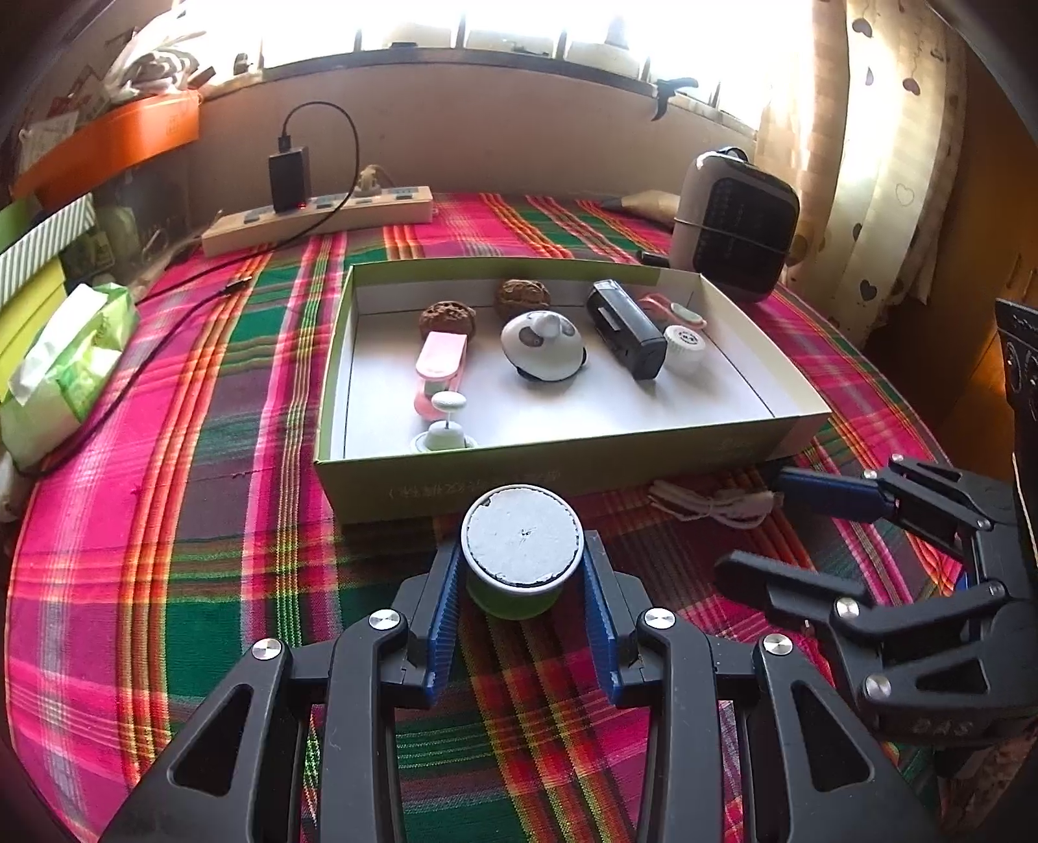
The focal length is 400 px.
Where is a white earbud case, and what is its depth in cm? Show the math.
Pixel: (543, 345)
Opposite edges: (533, 311), (553, 383)
Size in the image = √((553 − 533)² + (383 − 311)²) = 75 px
Physical size ≈ 3.9 cm
Distance = focal length × physical size ÷ size in the image = 400 × 3.9 ÷ 75 = 20.8 cm
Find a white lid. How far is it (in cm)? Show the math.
Pixel: (523, 548)
Opposite edges: (461, 539), (582, 539)
Size in the image = 582 − 461 = 121 px
Physical size ≈ 3.4 cm
Distance = focal length × physical size ÷ size in the image = 400 × 3.4 ÷ 121 = 11.2 cm
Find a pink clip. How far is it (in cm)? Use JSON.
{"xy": [440, 364], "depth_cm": 16.1}
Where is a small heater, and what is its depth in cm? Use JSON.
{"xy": [737, 224], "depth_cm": 27.0}
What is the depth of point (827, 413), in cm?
16.6
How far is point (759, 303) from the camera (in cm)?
34.6
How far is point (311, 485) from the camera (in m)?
0.144
